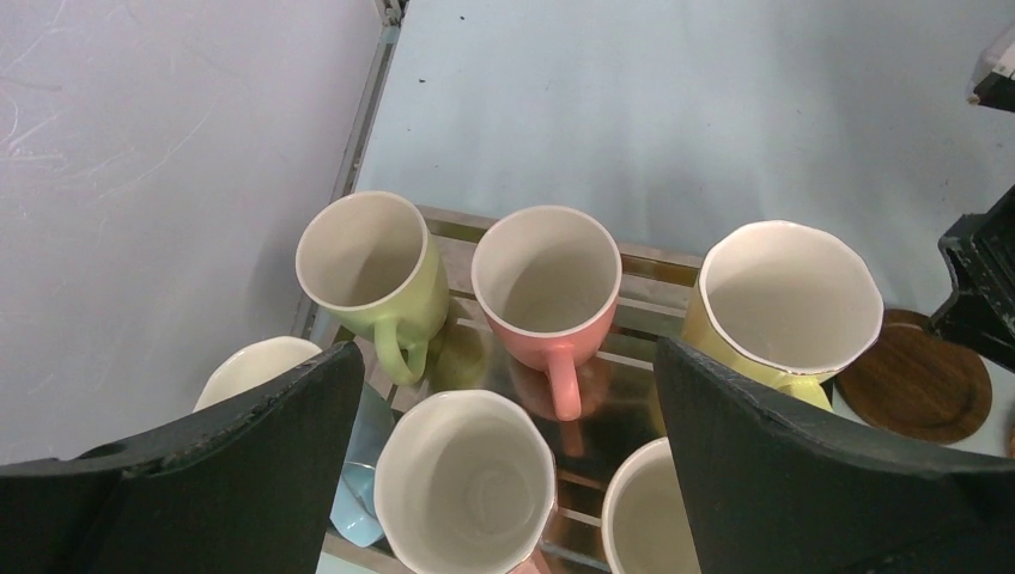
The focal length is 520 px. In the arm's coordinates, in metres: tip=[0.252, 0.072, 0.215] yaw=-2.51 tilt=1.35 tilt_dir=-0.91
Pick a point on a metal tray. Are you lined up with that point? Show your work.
Metal tray: at (594, 441)
Spot straight below the gripper: (538, 424)
Error right in the image: about 0.026 m
Error up in the image: about 0.012 m, after correcting for the viewing angle (in raw pixels, the point is below the landing spot)
Image right, in the arm's axes = (cos(yaw), sin(yaw)) = (cos(-2.51), sin(-2.51)) = (-0.807, -0.590)
Image up, in the arm's axes = (-sin(yaw), cos(yaw)) = (0.590, -0.807)
Move = error right * image right + error up * image up = 0.026 * (-0.807, -0.590) + 0.012 * (0.590, -0.807) = (-0.014, -0.025) m
Goal = tip + move = (0.252, 0.072) + (-0.014, -0.025) = (0.238, 0.047) m
Length of the move = sqrt((-0.014)^2 + (-0.025)^2) = 0.029 m
Lined up (within 0.02 m)? 0.029 >= 0.02, so no
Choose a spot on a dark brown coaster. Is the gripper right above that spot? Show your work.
Dark brown coaster: at (915, 385)
Spot straight below the gripper: (538, 424)
Error right in the image: about 0.230 m
Error up in the image: about 0.040 m
Image right, in the arm's axes = (cos(yaw), sin(yaw)) = (cos(-2.51), sin(-2.51)) = (-0.807, -0.590)
Image up, in the arm's axes = (-sin(yaw), cos(yaw)) = (0.590, -0.807)
Move = error right * image right + error up * image up = 0.230 * (-0.807, -0.590) + 0.040 * (0.590, -0.807) = (-0.162, -0.168) m
Goal = tip + move = (0.252, 0.072) + (-0.162, -0.168) = (0.090, -0.096) m
Length of the move = sqrt((-0.162)^2 + (-0.168)^2) = 0.233 m
Lined up (within 0.02 m)? 0.233 >= 0.02, so no
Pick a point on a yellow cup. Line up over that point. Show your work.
Yellow cup: at (788, 305)
Spot straight below the gripper: (538, 424)
Error right in the image: about 0.142 m
Error up in the image: about 0.073 m
Image right, in the arm's axes = (cos(yaw), sin(yaw)) = (cos(-2.51), sin(-2.51)) = (-0.807, -0.590)
Image up, in the arm's axes = (-sin(yaw), cos(yaw)) = (0.590, -0.807)
Move = error right * image right + error up * image up = 0.142 * (-0.807, -0.590) + 0.073 * (0.590, -0.807) = (-0.072, -0.143) m
Goal = tip + move = (0.252, 0.072) + (-0.072, -0.143) = (0.180, -0.071) m
Length of the move = sqrt((-0.072)^2 + (-0.143)^2) = 0.160 m
Lined up before the move (within 0.02 m)? 0.160 >= 0.02, so no
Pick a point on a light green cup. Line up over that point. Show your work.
Light green cup: at (371, 275)
Spot straight below the gripper: (538, 424)
Error right in the image: about -0.124 m
Error up in the image: about 0.127 m
Image right, in the arm's axes = (cos(yaw), sin(yaw)) = (cos(-2.51), sin(-2.51)) = (-0.807, -0.590)
Image up, in the arm's axes = (-sin(yaw), cos(yaw)) = (0.590, -0.807)
Move = error right * image right + error up * image up = -0.124 * (-0.807, -0.590) + 0.127 * (0.590, -0.807) = (0.175, -0.029) m
Goal = tip + move = (0.252, 0.072) + (0.175, -0.029) = (0.427, 0.043) m
Length of the move = sqrt(0.175^2 + (-0.029)^2) = 0.177 m
Lined up before the move (within 0.02 m)? 0.177 >= 0.02, so no
